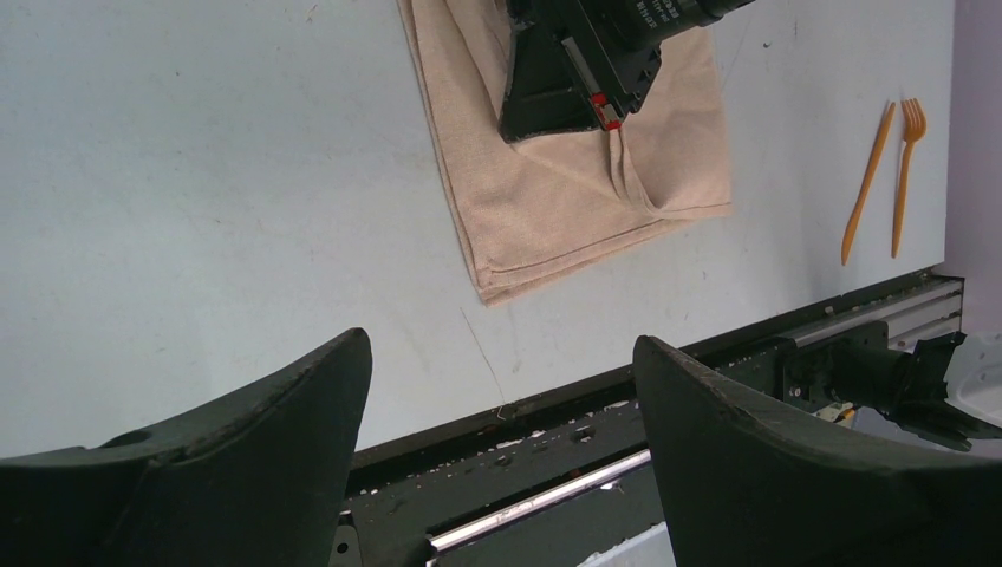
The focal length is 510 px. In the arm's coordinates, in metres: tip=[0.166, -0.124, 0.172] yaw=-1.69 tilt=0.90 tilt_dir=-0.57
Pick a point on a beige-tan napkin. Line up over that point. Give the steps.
Beige-tan napkin: pixel (561, 197)
Going straight down, the gripper lands at: (361, 292)
Error right in the image ≈ 0.141 m
Error up in the image ≈ 0.059 m
Image right, in the arm's axes = (cos(yaw), sin(yaw)) = (cos(-1.69), sin(-1.69)) = (-0.119, -0.993)
Image up, in the arm's axes = (-sin(yaw), cos(yaw)) = (0.993, -0.119)
Move = error right × image right + error up × image up = 0.141 × (-0.119, -0.993) + 0.059 × (0.993, -0.119) = (0.042, -0.147) m
Goal = tip + move = (0.166, -0.124) + (0.042, -0.147) = (0.208, -0.271) m
Length of the move = √(0.042² + (-0.147)²) = 0.153 m
Lined up before the move (within 0.02 m)? 0.153 ≥ 0.02, so no
